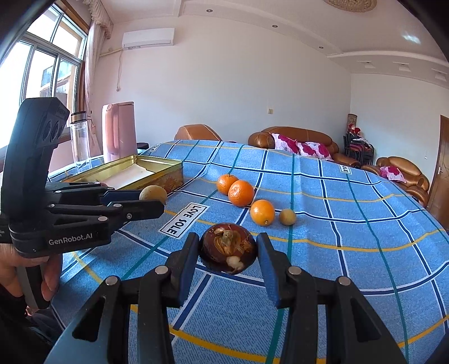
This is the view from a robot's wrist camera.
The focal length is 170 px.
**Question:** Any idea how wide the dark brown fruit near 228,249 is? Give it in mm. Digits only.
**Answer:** 39

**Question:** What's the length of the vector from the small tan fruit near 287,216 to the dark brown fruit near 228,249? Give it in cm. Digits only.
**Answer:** 17

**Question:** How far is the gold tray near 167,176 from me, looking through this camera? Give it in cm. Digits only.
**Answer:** 33

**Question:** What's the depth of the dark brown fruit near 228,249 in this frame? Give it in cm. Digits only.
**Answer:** 11

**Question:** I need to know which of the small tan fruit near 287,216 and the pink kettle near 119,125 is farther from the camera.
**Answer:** pink kettle

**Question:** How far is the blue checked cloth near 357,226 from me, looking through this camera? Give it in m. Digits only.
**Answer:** 0.23

